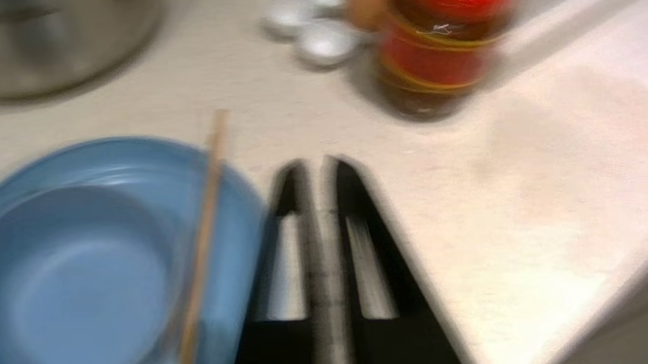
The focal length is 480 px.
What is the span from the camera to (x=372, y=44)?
37.1 cm

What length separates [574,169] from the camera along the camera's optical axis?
329mm

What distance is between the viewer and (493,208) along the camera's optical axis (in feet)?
1.01

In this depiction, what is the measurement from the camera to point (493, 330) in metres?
0.27

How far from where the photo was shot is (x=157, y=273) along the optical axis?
0.26 metres

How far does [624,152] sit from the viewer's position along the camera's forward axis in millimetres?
340

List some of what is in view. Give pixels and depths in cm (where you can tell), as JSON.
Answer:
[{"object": "light blue bowl", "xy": [57, 289]}, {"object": "pale countertop", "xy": [547, 164], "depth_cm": 33.0}, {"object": "light blue plate", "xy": [234, 231], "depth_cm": 27.5}]

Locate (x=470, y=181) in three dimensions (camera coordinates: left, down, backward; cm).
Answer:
(-9.3, 0.0, -31.9)

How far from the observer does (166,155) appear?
0.29 metres

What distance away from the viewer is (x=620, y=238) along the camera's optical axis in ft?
0.99

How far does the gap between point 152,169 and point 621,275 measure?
11.14 inches

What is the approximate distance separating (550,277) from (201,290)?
0.20 meters

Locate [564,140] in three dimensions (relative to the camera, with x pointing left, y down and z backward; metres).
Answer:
(-0.163, -0.028, -0.343)

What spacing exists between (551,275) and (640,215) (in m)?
0.08

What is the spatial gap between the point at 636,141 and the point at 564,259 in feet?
0.38
